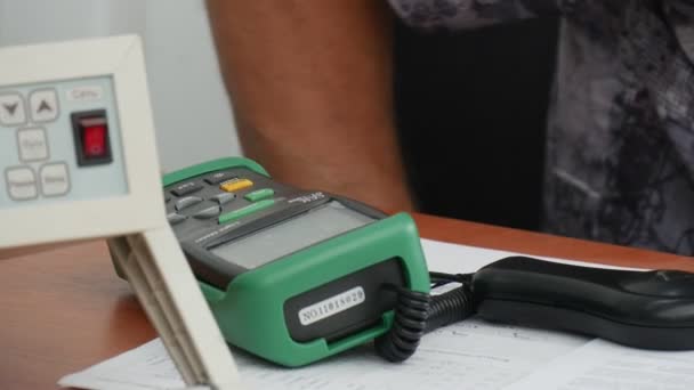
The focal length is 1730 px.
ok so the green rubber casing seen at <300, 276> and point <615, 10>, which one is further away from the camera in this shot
Point <615, 10>.
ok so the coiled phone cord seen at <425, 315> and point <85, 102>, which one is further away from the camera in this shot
The coiled phone cord seen at <425, 315>.
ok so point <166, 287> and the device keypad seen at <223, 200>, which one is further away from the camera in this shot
The device keypad seen at <223, 200>.
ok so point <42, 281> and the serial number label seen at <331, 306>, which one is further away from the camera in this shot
Point <42, 281>.
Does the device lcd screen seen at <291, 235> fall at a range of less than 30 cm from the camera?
No.
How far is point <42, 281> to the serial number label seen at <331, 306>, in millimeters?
Approx. 188 mm.
